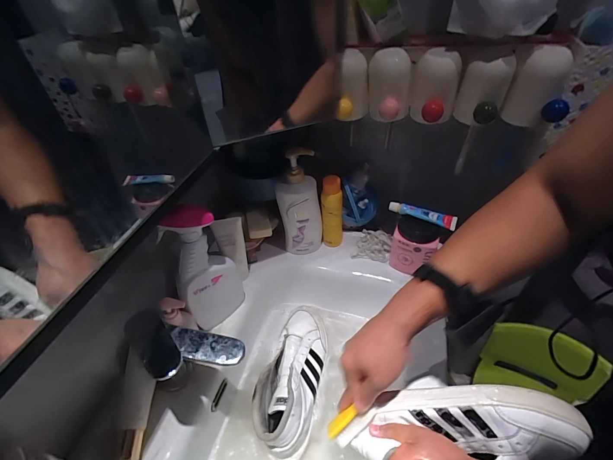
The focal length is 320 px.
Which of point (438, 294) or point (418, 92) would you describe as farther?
point (418, 92)

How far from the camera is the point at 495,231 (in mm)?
371

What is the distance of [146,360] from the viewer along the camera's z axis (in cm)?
40.4

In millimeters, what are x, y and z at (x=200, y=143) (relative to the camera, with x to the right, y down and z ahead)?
(-272, -222, 827)

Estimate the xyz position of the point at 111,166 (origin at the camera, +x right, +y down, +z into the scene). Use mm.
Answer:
(-619, -201, 1024)

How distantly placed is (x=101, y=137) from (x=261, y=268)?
612 millimetres

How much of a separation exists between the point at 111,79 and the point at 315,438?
82.6 cm

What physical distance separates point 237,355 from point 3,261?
568 mm

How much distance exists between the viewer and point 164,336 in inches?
16.75

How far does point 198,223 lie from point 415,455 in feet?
1.33

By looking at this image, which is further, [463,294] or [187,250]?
[187,250]

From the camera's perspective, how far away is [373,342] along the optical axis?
406 millimetres

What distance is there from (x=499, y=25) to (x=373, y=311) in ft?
1.79

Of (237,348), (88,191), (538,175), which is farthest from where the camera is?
(88,191)

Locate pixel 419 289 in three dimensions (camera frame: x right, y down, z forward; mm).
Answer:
(137, 73, 391)

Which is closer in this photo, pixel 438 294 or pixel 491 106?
pixel 438 294

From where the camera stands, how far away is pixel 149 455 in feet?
1.53

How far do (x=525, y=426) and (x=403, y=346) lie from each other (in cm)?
16.6

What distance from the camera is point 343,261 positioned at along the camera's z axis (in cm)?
72.4

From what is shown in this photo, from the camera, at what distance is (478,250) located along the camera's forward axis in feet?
1.23

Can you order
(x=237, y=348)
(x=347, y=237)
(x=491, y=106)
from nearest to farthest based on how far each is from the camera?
(x=237, y=348) → (x=491, y=106) → (x=347, y=237)

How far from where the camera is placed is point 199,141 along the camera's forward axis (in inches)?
32.21

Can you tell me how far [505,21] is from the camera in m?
0.43
